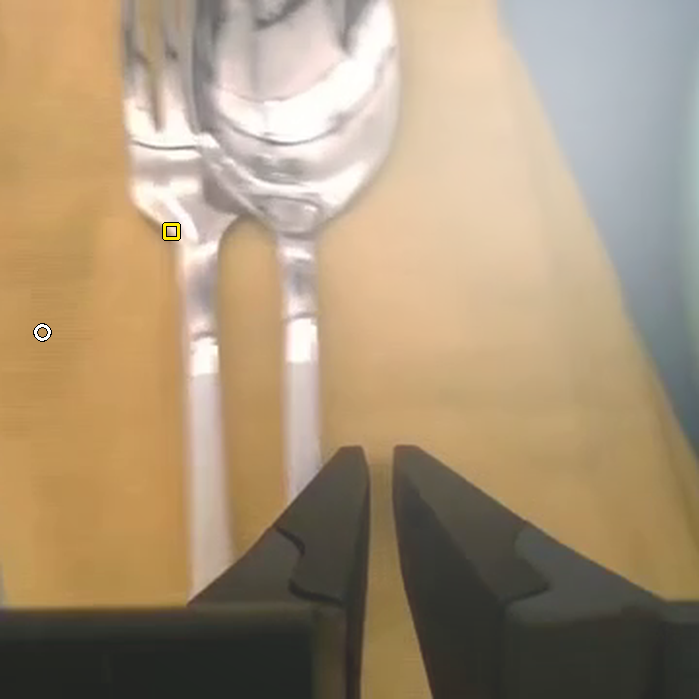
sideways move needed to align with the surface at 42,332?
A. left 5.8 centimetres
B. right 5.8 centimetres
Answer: A.
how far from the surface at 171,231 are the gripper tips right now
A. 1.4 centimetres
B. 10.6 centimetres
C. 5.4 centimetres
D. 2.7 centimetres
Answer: C.
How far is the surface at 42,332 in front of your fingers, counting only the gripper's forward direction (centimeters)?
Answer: 0.8 centimetres
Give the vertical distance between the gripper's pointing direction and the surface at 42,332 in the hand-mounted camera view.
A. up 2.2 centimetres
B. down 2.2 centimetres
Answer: A.
